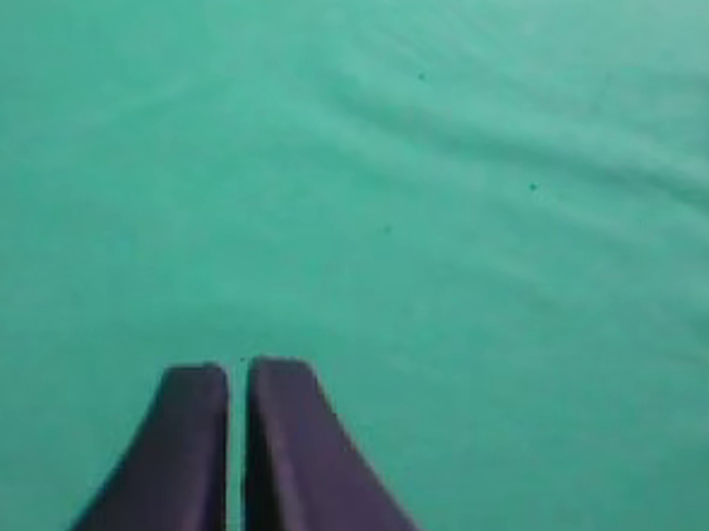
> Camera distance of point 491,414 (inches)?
14.2 inches.
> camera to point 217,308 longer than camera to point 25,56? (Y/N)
N.
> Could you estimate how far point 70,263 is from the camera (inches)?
15.4 inches.
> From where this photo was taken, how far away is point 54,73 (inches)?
17.4 inches.
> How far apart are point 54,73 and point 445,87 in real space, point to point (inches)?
5.9 inches.
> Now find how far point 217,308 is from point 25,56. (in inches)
5.7 inches.
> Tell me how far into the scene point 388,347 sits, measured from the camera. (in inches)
14.7 inches.
